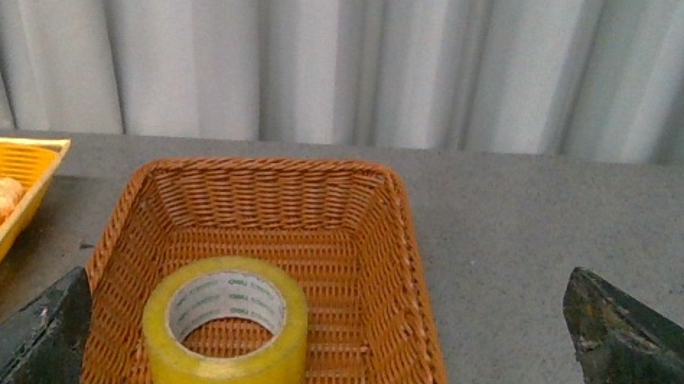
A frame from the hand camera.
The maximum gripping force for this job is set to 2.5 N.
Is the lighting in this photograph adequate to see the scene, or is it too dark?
Adequate to see the scene

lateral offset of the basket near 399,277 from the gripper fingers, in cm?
right: 8.5

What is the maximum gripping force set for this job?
2.5 N

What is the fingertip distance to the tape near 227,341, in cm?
34.8

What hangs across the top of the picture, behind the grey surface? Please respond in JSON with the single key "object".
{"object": "curtain"}

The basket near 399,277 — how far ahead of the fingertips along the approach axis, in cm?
24.1

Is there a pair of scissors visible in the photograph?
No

